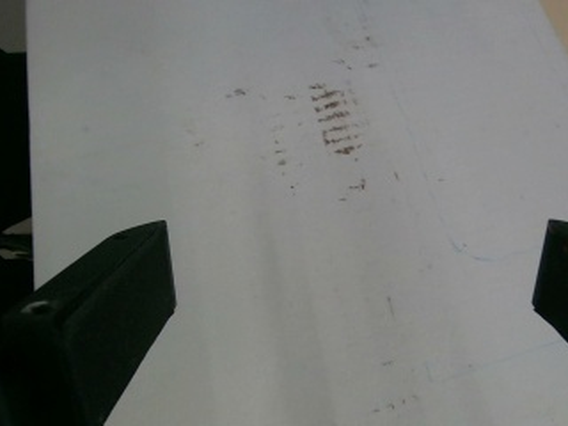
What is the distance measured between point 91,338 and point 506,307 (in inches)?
11.96

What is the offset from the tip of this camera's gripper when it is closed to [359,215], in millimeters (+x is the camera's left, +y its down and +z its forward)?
(-41, -6, 191)

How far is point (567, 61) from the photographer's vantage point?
366mm

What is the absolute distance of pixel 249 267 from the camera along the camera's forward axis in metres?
0.286

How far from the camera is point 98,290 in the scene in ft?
0.228

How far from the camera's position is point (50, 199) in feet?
0.970

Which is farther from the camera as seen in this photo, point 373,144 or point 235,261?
point 373,144

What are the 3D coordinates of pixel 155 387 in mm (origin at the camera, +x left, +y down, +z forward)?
(83, 114, 258)

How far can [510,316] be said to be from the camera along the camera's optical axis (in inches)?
11.10

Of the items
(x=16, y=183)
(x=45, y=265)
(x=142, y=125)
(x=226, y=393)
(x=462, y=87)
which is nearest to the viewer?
(x=226, y=393)

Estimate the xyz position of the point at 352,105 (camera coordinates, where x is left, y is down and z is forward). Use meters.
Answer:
(-0.061, -0.094, 0.335)

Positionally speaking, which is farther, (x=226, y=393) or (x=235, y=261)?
(x=235, y=261)

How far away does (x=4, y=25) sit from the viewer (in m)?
1.162

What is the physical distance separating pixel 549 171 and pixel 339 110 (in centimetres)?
19.6

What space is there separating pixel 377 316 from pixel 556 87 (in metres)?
0.293

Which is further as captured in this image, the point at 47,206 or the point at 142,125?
the point at 142,125

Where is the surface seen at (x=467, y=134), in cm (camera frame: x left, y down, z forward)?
(-16.6, -7.1, 33.3)

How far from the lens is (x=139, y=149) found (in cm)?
31.2

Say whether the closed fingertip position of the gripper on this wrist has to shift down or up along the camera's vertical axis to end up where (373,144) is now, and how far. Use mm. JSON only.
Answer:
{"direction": "up", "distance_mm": 67}

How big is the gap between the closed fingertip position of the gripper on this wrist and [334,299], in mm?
179

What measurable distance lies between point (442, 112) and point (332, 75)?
105 mm

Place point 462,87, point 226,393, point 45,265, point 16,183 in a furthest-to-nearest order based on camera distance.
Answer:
point 16,183 → point 462,87 → point 45,265 → point 226,393

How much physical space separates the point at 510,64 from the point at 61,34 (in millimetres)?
412

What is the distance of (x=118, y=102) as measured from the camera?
1.063 ft

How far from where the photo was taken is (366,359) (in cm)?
26.8

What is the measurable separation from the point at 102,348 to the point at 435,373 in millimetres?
259

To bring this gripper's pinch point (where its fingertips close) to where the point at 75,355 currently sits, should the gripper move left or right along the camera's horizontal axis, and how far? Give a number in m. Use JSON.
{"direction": "left", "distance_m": 0.051}
